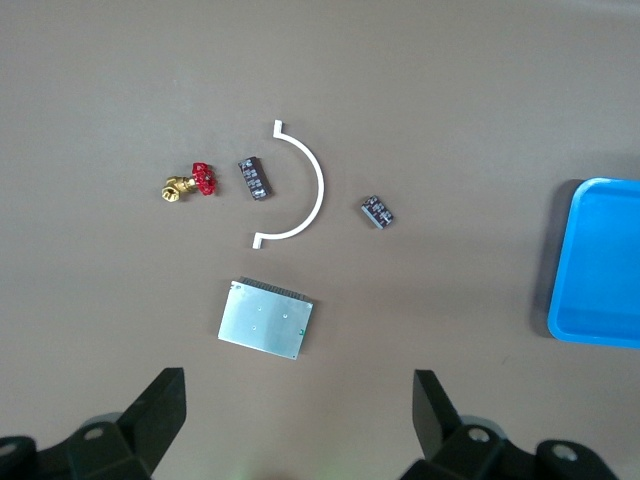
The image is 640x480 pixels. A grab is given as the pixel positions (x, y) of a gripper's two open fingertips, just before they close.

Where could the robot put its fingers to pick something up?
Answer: [[364, 222], [388, 201]]

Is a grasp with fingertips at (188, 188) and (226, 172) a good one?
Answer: Yes

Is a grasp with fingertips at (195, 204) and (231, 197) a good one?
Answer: No

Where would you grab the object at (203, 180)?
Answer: [[195, 151], [216, 206]]

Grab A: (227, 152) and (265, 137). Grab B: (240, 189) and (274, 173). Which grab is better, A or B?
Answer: B

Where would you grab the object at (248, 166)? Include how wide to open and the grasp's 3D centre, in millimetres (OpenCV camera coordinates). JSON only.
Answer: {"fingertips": [[242, 184], [269, 172]], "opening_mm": 46, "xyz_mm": [-104, -101, 601]}

